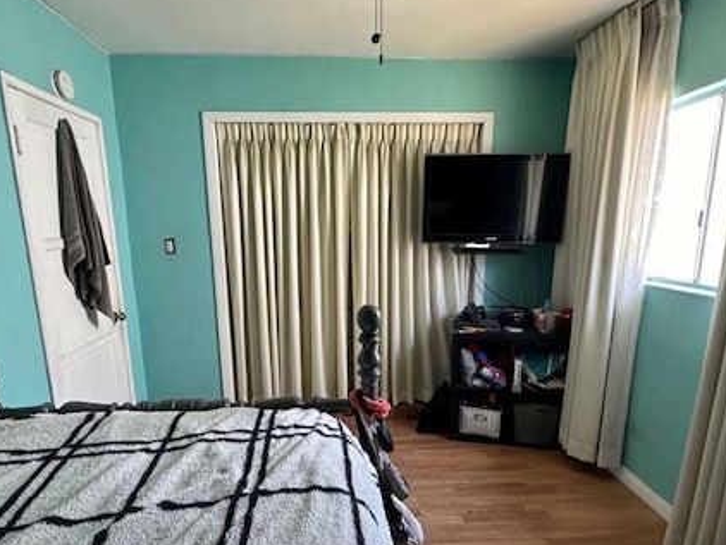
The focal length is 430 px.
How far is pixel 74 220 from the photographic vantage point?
2.26m

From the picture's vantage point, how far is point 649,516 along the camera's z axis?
2.11m

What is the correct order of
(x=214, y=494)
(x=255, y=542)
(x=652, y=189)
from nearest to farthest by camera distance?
1. (x=255, y=542)
2. (x=214, y=494)
3. (x=652, y=189)

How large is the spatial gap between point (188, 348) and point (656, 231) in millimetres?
3023

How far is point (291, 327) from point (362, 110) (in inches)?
62.7

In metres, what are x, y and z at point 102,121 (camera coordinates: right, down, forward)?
(-1.64, -0.92, 2.75)

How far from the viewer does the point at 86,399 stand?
7.65 ft

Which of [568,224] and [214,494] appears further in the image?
[568,224]

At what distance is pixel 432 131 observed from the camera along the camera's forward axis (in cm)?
317

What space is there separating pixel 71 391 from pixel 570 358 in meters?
2.88

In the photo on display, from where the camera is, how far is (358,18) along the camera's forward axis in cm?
246

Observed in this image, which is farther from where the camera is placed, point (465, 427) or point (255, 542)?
point (465, 427)

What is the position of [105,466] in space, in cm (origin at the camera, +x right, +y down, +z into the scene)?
(-74, 56, 115)

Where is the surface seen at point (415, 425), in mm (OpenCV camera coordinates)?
(379, 1151, 3087)

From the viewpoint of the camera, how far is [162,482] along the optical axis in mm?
1064

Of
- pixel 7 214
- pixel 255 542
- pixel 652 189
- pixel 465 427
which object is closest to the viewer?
pixel 255 542

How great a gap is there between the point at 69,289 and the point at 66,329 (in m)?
0.21

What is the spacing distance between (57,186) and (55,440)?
1.48 m

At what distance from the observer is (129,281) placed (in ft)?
9.77

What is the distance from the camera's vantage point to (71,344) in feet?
7.34

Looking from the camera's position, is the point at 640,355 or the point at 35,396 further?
the point at 640,355

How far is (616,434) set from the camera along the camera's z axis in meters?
2.44

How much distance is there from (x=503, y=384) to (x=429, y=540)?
3.97 feet
